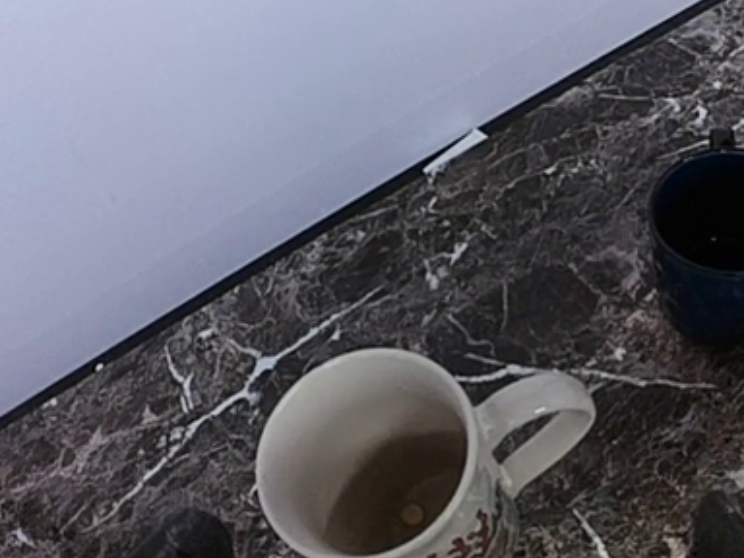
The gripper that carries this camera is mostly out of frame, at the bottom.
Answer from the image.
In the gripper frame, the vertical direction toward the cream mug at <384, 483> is down.
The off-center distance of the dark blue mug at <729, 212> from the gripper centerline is 7 inches to the right.
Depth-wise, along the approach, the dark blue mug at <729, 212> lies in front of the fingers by 11 inches.
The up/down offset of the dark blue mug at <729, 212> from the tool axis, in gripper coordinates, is 3 inches down.
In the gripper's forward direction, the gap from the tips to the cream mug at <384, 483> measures 7 inches.
